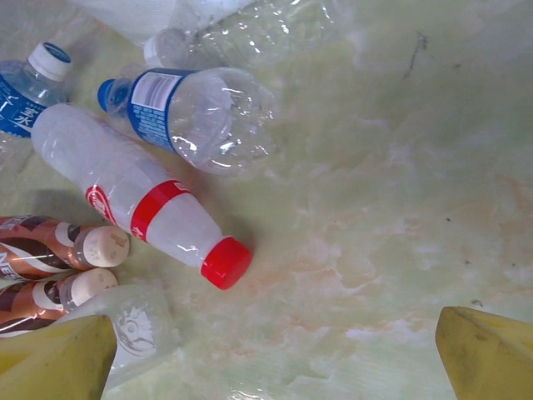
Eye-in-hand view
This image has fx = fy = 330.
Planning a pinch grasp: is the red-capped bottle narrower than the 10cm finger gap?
Yes.
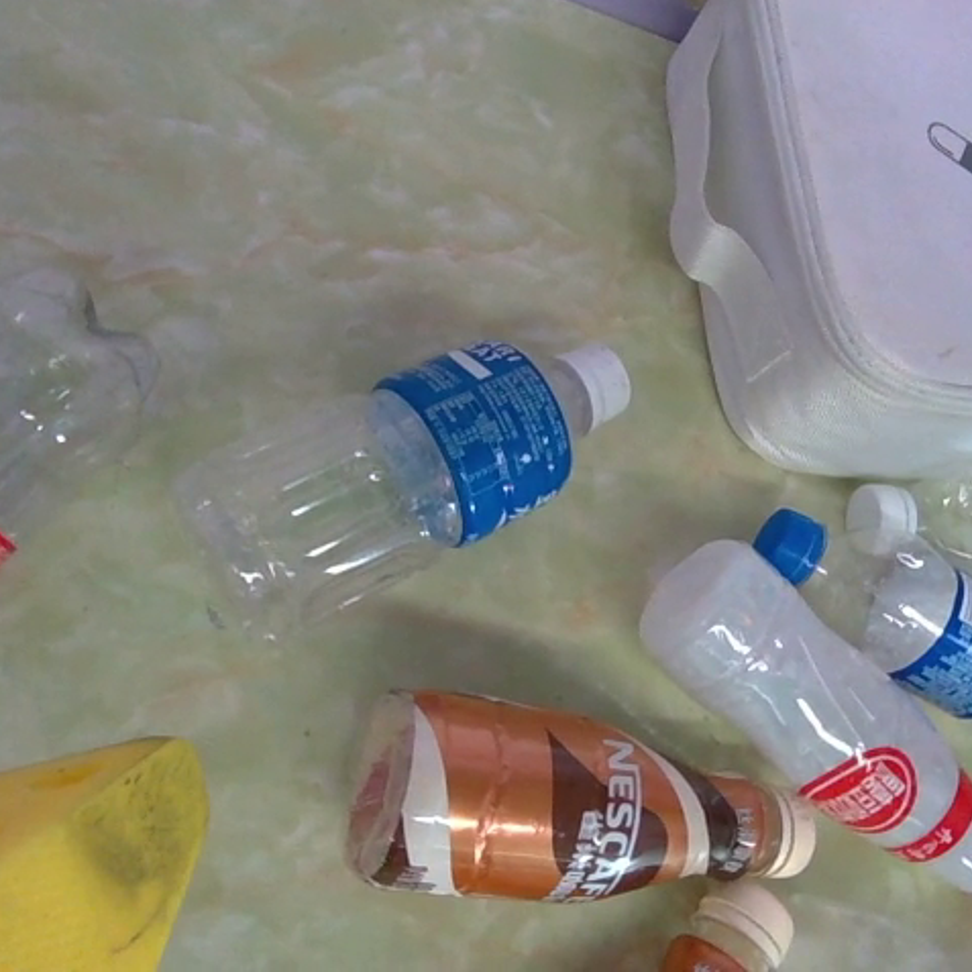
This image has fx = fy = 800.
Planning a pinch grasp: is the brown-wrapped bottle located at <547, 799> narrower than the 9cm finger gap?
Yes.
